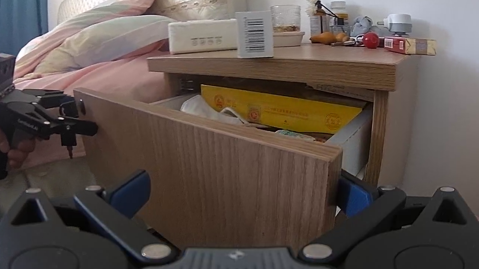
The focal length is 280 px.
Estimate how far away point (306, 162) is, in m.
0.104
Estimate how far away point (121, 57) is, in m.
0.612
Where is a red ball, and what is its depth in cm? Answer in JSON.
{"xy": [369, 38], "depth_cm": 43.7}
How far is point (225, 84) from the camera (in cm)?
44.9
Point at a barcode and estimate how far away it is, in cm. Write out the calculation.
Pixel: (254, 26)
Opposite edges: (254, 19), (255, 52)
Apparent size = √((255 - 254)² + (52 - 19)²) = 33 px
True size ≈ 3.7 cm
Depth = focal length × true size / apparent size = 280 × 3.7 / 33 = 31.4 cm
